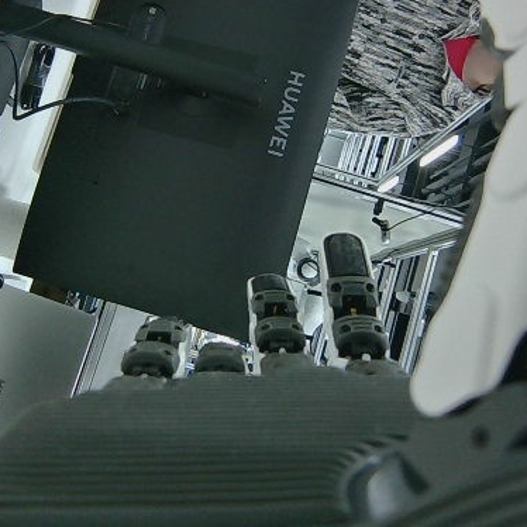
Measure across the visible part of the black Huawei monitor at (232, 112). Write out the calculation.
Real size: about 31.7 cm
Edge pixels: (75, 67), (321, 138)
Apparent size = sqrt((321 - 75)^2 + (138 - 67)^2) = 256 px
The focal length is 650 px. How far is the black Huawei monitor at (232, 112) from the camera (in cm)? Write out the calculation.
Distance = focal length * real size / apparent size = 650 * 31.7 / 256 = 80.5 cm
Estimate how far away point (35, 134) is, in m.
1.030
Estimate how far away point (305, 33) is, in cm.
78.9
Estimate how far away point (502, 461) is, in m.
0.083
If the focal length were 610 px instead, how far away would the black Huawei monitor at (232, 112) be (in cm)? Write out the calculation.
Distance = focal length * real size / apparent size = 610 * 31.7 / 256 = 75.5 cm
